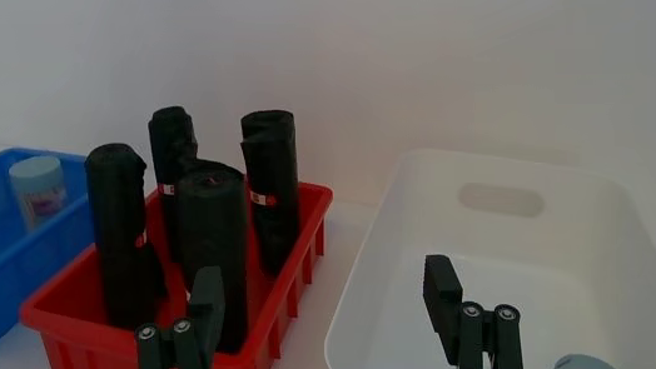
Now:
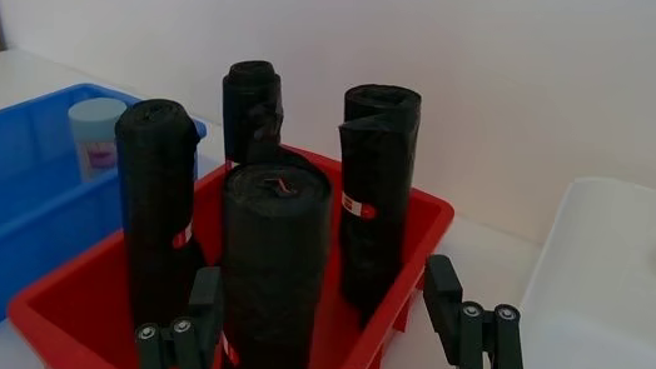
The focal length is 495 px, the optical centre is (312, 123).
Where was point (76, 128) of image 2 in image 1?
[18, 184]
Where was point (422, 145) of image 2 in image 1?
[305, 152]
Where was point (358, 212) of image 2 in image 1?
[264, 202]
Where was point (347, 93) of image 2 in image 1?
[242, 119]
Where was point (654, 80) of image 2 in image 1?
[445, 81]
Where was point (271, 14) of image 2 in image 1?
[169, 67]
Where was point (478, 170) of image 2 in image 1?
[348, 163]
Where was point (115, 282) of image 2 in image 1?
[90, 288]
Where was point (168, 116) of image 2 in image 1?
[122, 153]
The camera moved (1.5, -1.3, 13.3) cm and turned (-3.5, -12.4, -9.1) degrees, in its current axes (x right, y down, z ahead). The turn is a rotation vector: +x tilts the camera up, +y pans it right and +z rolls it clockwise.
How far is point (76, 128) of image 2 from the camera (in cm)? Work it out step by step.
In image 1: (18, 184)
Lens distortion: small
Without the rotation = (18, 184) rotated by (3.5, 12.4, 9.1) degrees = (146, 115)
Shift in x = 146 - 76 = 70 px
Pixels from centre = 146 - 312 = -166 px
Depth = (focal length * move right - pixels from centre * move ahead) / shift = (495 * 1.5 - (-166) * 13.3) / 70 = (742.5 - (-2207.8)) / 70 = 2950.3 / 70 = 42.1 cm
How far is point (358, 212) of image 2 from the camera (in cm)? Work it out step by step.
In image 1: (264, 202)
Lens distortion: small
Without the rotation = (264, 202) rotated by (3.5, 12.4, 9.1) degrees = (362, 171)
Shift in y = 171 - 212 = -41 px
Pixels from centre = 171 - 123 = 48 px
Depth = (focal length * move down - pixels from centre * move ahead) / shift = (495 * (-1.3) - 48 * 13.3) / (-41) = (-643.5 - 638.4) / (-41) = -1281.9 / (-41) = 31.3 cm
